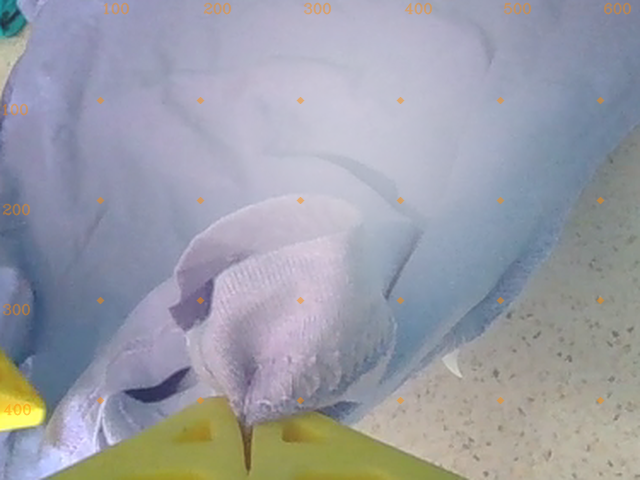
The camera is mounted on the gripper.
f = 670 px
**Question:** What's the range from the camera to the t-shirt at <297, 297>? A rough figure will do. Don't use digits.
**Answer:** ninety-seven millimetres

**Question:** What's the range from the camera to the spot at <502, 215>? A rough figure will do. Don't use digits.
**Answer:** three hundred twenty-three millimetres

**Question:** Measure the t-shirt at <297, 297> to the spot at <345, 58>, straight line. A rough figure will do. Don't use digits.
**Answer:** three hundred sixty-four millimetres

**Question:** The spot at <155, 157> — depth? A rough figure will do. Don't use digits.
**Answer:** four hundred forty millimetres

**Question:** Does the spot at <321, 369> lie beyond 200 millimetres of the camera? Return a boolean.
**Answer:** false

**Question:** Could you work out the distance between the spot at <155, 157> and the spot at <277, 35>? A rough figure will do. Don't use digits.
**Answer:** one hundred twenty-four millimetres

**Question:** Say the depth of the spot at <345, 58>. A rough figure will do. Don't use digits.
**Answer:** four hundred thirty-seven millimetres

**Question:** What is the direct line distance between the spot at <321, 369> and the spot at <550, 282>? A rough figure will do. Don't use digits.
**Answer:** two hundred ninety-three millimetres

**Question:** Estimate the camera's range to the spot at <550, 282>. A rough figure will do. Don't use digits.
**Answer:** three hundred fifty-nine millimetres

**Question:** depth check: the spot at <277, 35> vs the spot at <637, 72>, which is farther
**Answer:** the spot at <277, 35>

